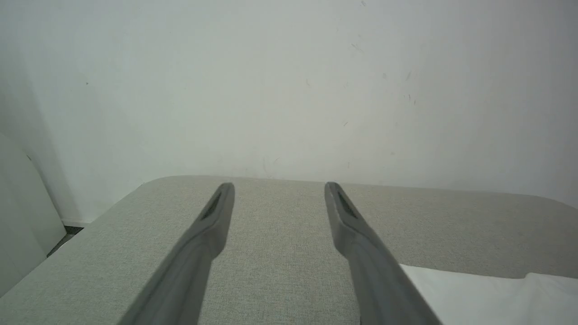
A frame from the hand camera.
Q: 800 mm — is the point at (317,44) closer than that to the camera?
A: yes
Q: Tell me the distance from the viewpoint to the garment located at (488,298). Roughly is fine.
A: 253 mm
Q: Give me the depth of the point at (151,146). Roughly is fine.
A: 714 mm
Q: Tell me the distance between the camera and the point at (205,110). Roughly is fine.
A: 659 mm
